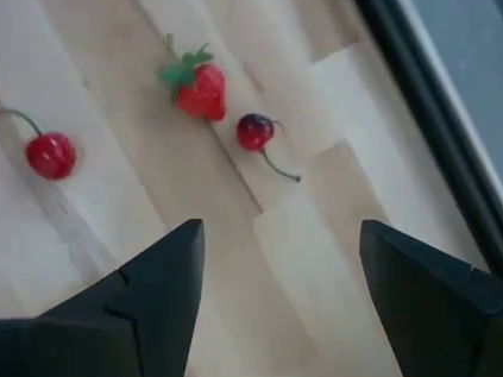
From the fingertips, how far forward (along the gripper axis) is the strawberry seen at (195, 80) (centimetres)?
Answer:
Approximately 12.1 centimetres
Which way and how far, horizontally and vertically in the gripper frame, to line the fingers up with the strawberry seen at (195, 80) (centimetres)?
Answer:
4.4 centimetres to the left and 2.7 centimetres up
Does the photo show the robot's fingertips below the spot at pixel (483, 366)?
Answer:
No
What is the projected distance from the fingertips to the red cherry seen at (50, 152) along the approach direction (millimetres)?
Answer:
Approximately 97 millimetres
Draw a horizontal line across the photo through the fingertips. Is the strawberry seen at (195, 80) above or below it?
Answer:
Above
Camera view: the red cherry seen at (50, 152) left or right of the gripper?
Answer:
Left
